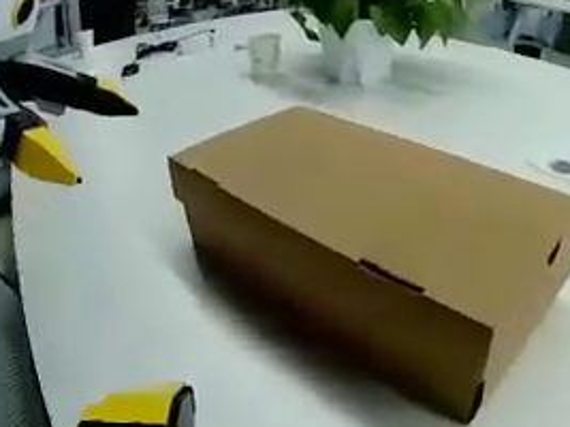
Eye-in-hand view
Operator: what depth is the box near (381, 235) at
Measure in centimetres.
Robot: 25.3 centimetres
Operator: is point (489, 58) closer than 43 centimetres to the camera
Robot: No
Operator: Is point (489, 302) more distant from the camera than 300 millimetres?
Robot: No
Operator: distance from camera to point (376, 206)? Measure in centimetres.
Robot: 28.1 centimetres
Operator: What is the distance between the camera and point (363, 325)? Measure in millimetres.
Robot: 261 millimetres
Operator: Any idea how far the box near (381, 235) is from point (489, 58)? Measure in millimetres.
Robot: 969 millimetres
